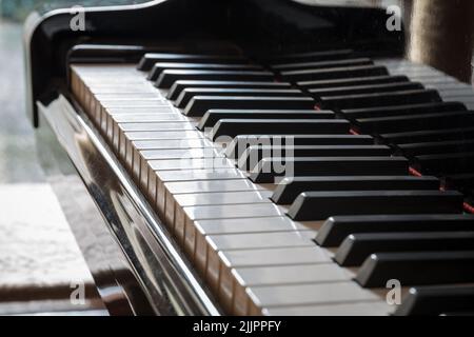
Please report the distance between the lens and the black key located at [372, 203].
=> 716 mm
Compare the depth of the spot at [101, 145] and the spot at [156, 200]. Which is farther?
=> the spot at [101, 145]
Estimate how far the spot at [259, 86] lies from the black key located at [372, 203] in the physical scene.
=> 310 mm
